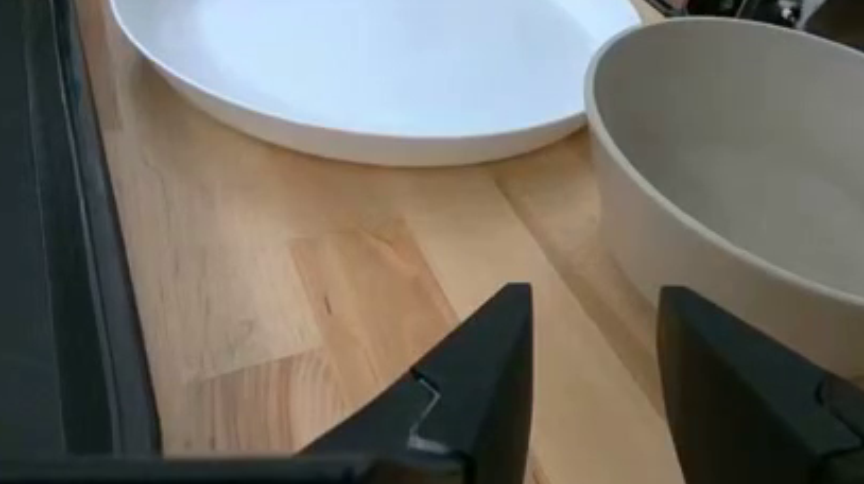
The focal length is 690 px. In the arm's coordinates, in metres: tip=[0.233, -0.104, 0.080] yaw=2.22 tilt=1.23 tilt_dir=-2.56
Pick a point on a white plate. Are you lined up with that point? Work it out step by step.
White plate: pixel (370, 28)
Spot straight below the gripper: below the picture
Gap right in the picture ≈ -0.083 m
Gap up in the picture ≈ 0.273 m
Picture right, in the arm's axes = (cos(yaw), sin(yaw)) = (cos(2.22), sin(2.22)) = (-0.605, 0.797)
Picture up, in the arm's axes = (-sin(yaw), cos(yaw)) = (-0.797, -0.605)
Move = gap right × picture right + gap up × picture up = -0.083 × (-0.605, 0.797) + 0.273 × (-0.797, -0.605) = (-0.167, -0.231) m
Target = tip + move = (0.233, -0.104) + (-0.167, -0.231) = (0.066, -0.335) m
Length of the move = √((-0.167)² + (-0.231)²) = 0.285 m
Lined up (within 0.02 m)? 0.285 ≥ 0.02, so no
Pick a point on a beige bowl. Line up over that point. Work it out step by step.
Beige bowl: pixel (816, 209)
Spot straight below the gripper: below the picture
Gap right in the picture ≈ 0.136 m
Gap up in the picture ≈ 0.163 m
Picture right, in the arm's axes = (cos(yaw), sin(yaw)) = (cos(2.22), sin(2.22)) = (-0.605, 0.797)
Picture up, in the arm's axes = (-sin(yaw), cos(yaw)) = (-0.797, -0.605)
Move = gap right × picture right + gap up × picture up = 0.136 × (-0.605, 0.797) + 0.163 × (-0.797, -0.605) = (-0.212, 0.010) m
Target = tip + move = (0.233, -0.104) + (-0.212, 0.010) = (0.021, -0.094) m
Length of the move = √((-0.212)² + 0.010²) = 0.212 m
Lined up before moving (within 0.02 m)? 0.212 ≥ 0.02, so no
